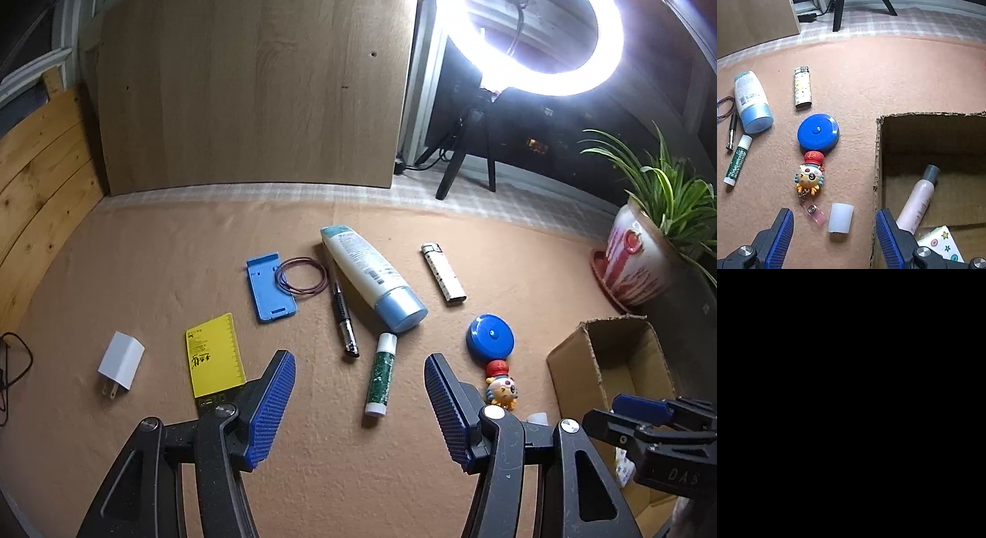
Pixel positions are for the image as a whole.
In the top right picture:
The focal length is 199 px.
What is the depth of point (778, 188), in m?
0.223
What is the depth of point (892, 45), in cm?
28.3
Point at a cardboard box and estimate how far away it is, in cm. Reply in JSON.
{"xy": [878, 164], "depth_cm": 14.2}
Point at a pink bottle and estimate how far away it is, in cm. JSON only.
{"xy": [918, 196], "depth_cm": 16.3}
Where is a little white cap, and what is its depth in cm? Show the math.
Pixel: (840, 217)
Endpoints: (837, 232), (843, 203)
Apparent size = √((843 − 837)² + (232 − 203)²) = 30 px
Physical size ≈ 2.9 cm
Distance from the camera = focal length × physical size / apparent size = 199 × 2.9 / 30 = 19.2 cm
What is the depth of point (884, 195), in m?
0.190
